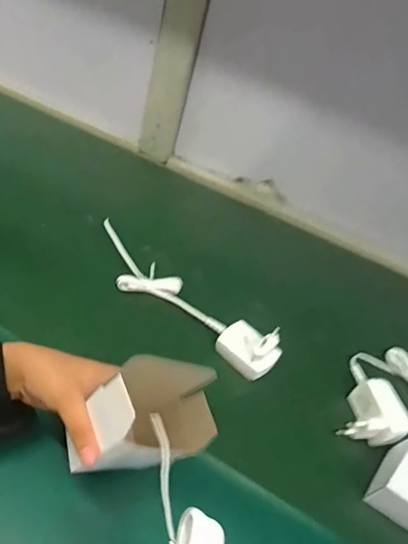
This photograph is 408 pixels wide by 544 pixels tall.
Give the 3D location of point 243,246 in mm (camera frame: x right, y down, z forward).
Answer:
(41, -25, 625)

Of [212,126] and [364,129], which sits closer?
[364,129]

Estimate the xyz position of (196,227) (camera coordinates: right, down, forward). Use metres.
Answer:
(-0.022, -0.066, 0.810)

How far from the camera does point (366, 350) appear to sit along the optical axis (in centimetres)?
58.1

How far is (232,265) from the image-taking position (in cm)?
62.2

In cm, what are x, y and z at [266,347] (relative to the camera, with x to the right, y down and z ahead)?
(5.7, 8.1, 48.4)

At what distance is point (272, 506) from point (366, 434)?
125 millimetres

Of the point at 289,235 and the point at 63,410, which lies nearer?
the point at 63,410

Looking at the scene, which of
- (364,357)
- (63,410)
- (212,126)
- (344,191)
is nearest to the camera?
(63,410)

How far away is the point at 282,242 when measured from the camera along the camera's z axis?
630 millimetres

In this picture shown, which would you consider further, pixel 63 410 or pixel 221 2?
pixel 221 2

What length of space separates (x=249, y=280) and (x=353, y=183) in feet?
0.54

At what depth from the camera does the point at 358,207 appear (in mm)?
642

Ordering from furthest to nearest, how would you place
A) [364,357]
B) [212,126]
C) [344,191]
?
[212,126] > [344,191] > [364,357]

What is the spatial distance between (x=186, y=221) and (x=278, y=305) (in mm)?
267

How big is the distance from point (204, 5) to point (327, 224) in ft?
1.02

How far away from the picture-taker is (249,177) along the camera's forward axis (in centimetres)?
74.6

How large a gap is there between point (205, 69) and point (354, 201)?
10.22 inches

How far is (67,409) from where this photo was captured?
0.32 meters

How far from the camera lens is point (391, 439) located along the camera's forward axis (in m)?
0.47

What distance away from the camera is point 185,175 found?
763mm

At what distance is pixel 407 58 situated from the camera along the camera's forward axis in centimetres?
58.1

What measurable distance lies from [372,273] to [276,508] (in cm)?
31.3
